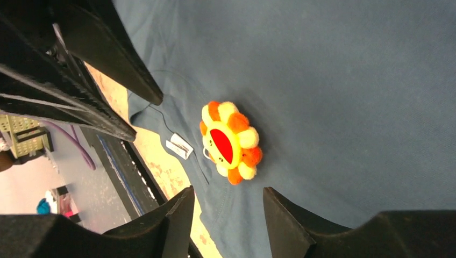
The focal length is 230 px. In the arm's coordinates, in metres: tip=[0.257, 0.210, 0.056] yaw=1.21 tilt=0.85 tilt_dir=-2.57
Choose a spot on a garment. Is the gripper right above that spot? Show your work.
Garment: pixel (333, 68)
Spot straight below the gripper: (269, 166)
Error right in the picture ≈ 0.041 m
Error up in the picture ≈ 0.073 m
Picture right, in the arm's axes = (cos(yaw), sin(yaw)) = (cos(1.21), sin(1.21)) = (0.353, 0.936)
Picture up, in the arm's axes = (-sin(yaw), cos(yaw)) = (-0.936, 0.353)
Move = error right × picture right + error up × picture up = 0.041 × (0.353, 0.936) + 0.073 × (-0.936, 0.353) = (-0.054, 0.064) m
New position = tip + move = (0.257, 0.210) + (-0.054, 0.064) = (0.203, 0.274) m
Length of the move = √((-0.054)² + 0.064²) = 0.084 m
Lined up (within 0.02 m)? 0.084 ≥ 0.02, so no
